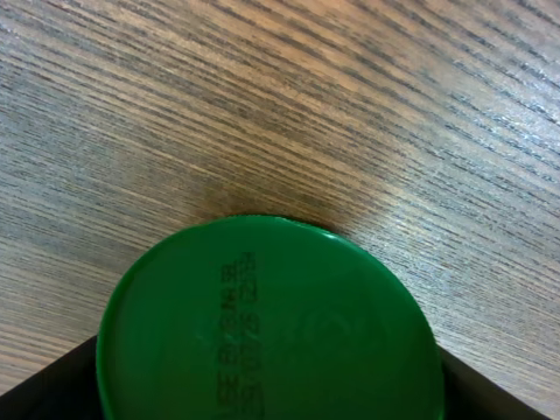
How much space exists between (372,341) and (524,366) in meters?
0.107

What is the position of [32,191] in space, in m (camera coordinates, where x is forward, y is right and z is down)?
(0.097, -0.066, -0.005)

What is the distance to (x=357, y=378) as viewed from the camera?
69 millimetres

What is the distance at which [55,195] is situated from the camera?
9.7 cm

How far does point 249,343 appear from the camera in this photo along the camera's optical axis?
0.232 ft

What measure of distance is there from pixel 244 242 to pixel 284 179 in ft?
0.062

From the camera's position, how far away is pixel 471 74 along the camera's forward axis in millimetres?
79

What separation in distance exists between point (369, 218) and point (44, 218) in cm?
8.9

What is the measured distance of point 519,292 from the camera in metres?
0.119

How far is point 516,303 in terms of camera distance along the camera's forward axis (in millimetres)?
123

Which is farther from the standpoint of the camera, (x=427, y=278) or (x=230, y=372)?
(x=427, y=278)

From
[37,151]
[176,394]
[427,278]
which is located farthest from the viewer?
[427,278]

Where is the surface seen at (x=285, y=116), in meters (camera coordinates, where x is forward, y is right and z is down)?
(0.084, 0.001, -0.021)

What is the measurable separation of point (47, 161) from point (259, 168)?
0.174 feet

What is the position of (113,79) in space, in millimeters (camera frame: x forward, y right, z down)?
(79, -36, -28)

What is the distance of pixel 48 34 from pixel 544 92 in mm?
103

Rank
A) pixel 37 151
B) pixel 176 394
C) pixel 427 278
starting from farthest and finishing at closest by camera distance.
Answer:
pixel 427 278 → pixel 37 151 → pixel 176 394

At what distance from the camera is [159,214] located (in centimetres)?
10.1

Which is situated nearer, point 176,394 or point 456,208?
point 176,394

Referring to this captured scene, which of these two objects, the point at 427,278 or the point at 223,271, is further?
the point at 427,278

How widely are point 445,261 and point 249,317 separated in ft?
0.216

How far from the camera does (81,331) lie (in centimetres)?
13.5

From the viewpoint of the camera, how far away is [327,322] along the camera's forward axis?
0.075 meters
